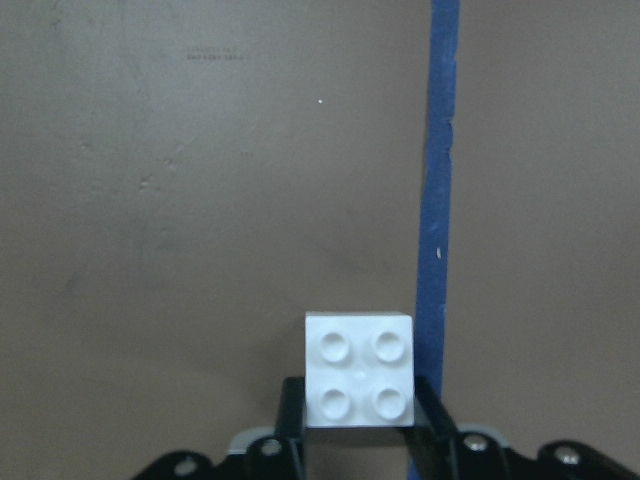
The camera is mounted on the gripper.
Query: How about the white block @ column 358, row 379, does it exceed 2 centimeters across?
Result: yes
